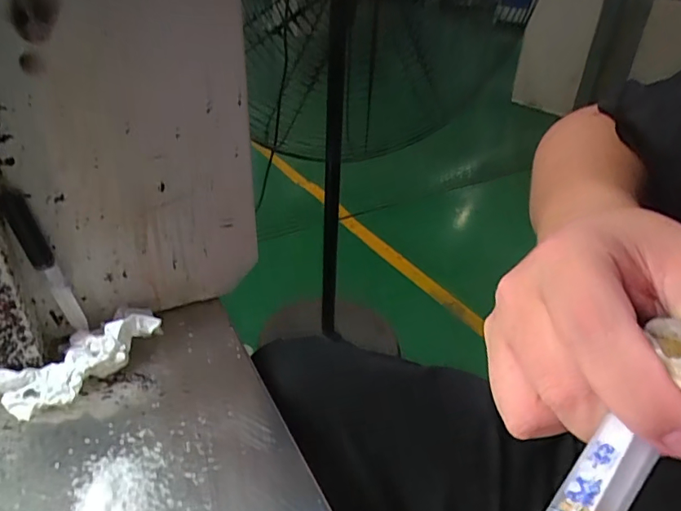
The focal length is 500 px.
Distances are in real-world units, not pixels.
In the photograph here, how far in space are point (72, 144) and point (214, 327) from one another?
0.190m

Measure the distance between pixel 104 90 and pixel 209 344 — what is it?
215 mm

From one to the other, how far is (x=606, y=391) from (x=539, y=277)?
51mm

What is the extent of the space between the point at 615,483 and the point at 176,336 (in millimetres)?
357

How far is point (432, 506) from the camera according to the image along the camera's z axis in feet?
1.294

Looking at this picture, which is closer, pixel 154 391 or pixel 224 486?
pixel 224 486

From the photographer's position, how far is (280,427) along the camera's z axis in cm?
35.7

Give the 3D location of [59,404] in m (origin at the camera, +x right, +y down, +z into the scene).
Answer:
(-0.205, 0.109, 0.352)

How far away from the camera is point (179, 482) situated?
1.033ft

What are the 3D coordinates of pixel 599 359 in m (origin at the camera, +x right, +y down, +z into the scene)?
(0.075, 0.030, 0.149)

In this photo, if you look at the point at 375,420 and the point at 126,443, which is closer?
the point at 126,443

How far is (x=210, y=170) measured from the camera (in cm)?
40.6

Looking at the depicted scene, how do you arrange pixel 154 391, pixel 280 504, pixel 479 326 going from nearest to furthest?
1. pixel 280 504
2. pixel 154 391
3. pixel 479 326

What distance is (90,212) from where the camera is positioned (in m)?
0.376

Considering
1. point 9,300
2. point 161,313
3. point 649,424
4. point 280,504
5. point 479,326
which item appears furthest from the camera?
point 479,326

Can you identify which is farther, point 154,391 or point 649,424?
point 154,391

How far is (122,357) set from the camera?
38.5cm

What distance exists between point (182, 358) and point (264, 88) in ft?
2.037

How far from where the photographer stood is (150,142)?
1.214 feet

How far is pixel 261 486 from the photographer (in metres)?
0.316

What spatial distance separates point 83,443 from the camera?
0.333m

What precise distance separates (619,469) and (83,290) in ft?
1.276

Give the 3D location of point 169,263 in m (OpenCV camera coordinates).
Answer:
(-0.151, 0.007, 0.430)
